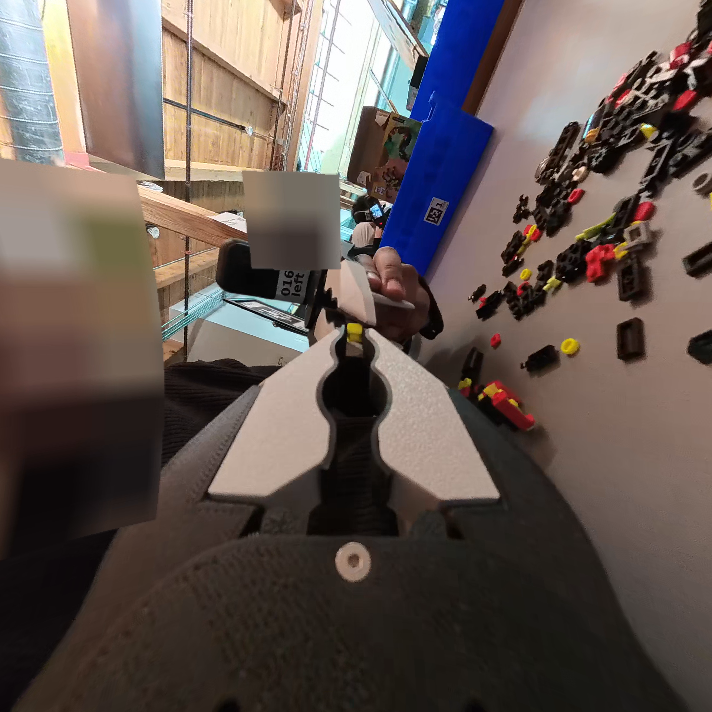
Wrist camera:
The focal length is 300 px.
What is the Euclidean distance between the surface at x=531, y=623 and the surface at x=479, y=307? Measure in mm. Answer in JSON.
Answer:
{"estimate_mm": 267}
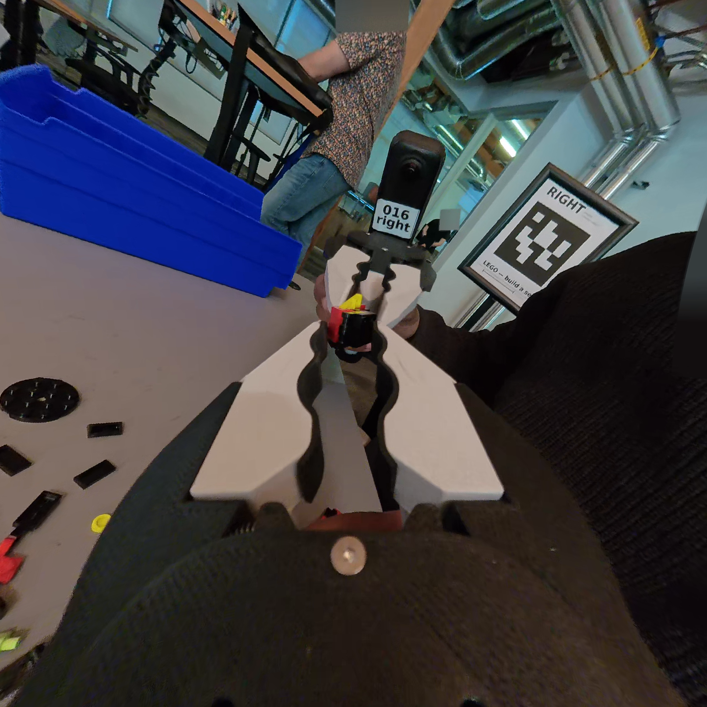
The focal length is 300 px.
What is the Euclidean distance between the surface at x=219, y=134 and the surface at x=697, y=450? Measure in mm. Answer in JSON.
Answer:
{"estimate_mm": 1713}
